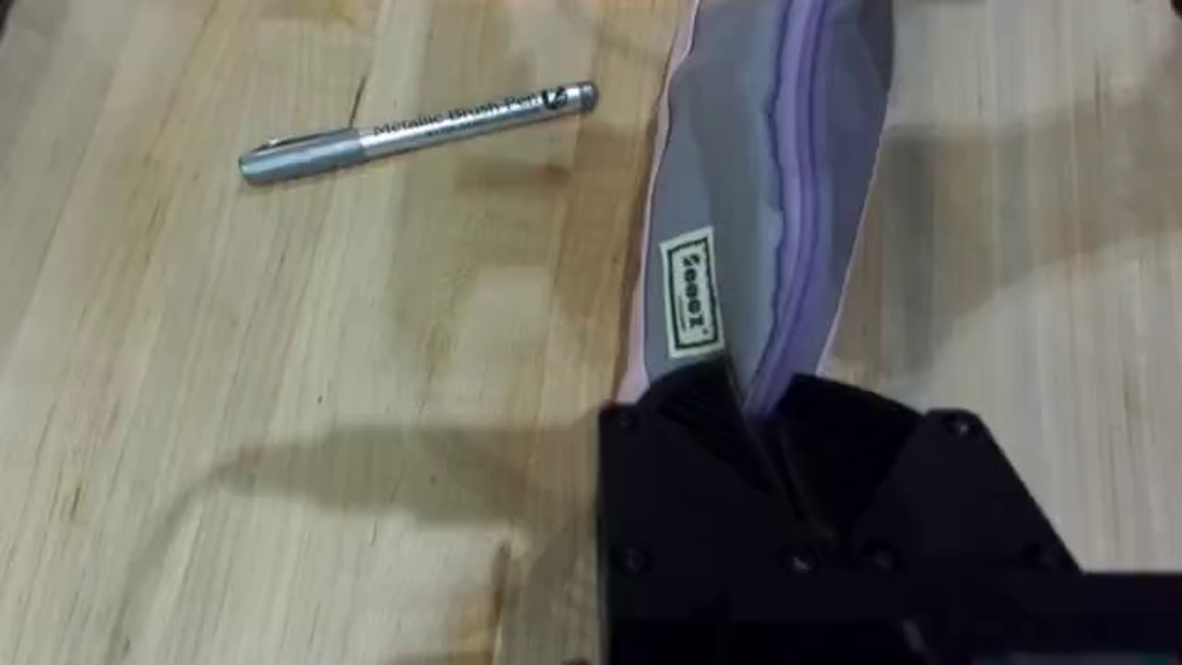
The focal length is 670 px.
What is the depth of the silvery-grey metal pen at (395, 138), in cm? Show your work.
Actual size ~ 14.4 cm
Opposite edges: (239, 169), (598, 100)
Size in pixels = sqrt((598 - 239)**2 + (169 - 100)**2) = 366 px
Distance from the camera = focal length * actual size / size in pixels = 670 * 14.4 / 366 = 26.4 cm
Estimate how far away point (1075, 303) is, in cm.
29.6
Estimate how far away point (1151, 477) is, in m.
0.280
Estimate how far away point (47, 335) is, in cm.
23.7
